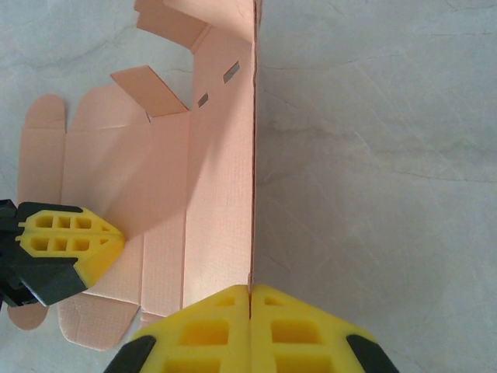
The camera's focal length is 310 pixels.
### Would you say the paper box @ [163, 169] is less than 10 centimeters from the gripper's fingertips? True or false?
false

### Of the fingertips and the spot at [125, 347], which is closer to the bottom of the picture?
the spot at [125, 347]

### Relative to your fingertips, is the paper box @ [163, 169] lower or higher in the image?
higher

